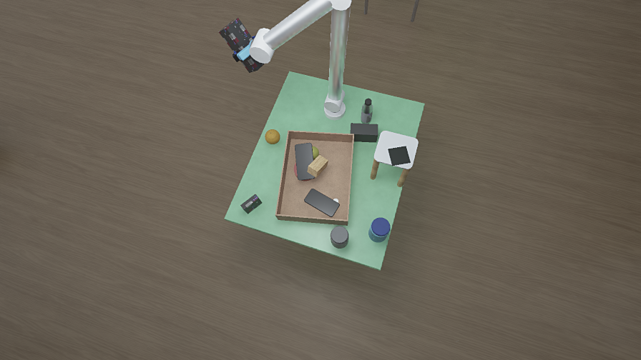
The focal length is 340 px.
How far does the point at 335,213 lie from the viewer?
4.827 ft

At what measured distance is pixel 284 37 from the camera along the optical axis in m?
1.13

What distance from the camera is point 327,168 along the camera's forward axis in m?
1.55

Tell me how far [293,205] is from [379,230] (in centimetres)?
40.0

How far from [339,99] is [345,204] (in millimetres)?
470

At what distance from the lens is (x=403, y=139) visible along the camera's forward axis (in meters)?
1.35

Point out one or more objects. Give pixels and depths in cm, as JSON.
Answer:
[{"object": "jar", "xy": [339, 237], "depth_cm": 132.7}, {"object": "block", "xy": [364, 132], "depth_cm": 152.8}, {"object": "tile", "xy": [398, 156], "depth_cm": 132.4}, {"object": "box", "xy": [239, 42], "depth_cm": 137.5}]

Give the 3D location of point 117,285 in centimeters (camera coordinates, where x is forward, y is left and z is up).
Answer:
(210.3, 124.5, -64.8)

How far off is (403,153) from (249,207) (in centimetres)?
67.3

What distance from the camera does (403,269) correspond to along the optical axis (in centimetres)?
204.0

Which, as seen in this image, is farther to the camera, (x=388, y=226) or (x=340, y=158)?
(x=340, y=158)

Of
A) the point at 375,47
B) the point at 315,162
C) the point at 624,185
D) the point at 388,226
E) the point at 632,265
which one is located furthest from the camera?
the point at 375,47

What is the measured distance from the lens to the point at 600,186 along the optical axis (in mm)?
2155

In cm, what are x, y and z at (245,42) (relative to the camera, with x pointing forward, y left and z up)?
(139.1, 30.6, 55.9)

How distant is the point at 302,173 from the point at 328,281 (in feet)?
2.79

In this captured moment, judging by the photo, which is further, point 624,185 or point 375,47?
point 375,47

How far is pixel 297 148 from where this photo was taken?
150.5cm

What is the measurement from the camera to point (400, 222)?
7.037ft
